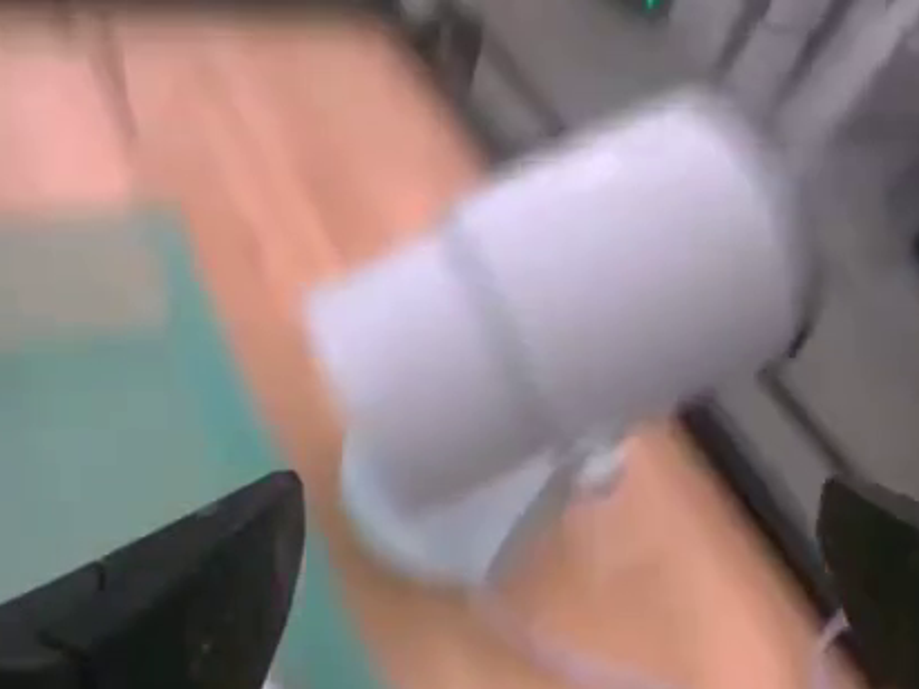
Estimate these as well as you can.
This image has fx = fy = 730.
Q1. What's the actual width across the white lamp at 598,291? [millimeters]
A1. Approx. 93 mm

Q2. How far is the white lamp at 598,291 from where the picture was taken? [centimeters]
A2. Approx. 22.3 cm

